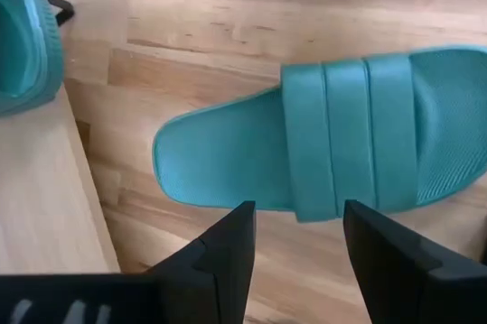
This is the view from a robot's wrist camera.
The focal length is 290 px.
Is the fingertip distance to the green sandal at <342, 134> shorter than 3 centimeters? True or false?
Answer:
False.
